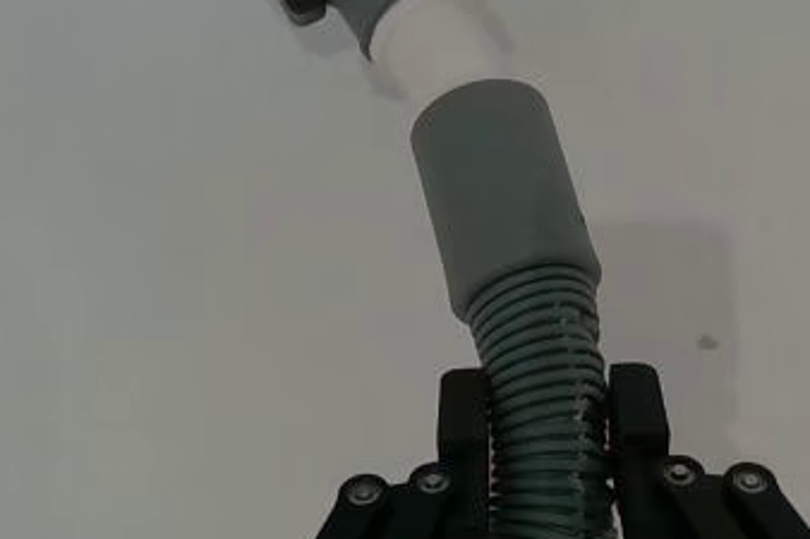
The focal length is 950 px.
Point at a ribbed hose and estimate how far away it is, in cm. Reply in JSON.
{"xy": [535, 324], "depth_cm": 16.4}
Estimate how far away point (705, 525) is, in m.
0.143
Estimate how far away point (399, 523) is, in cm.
14.3
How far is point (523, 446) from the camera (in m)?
0.159
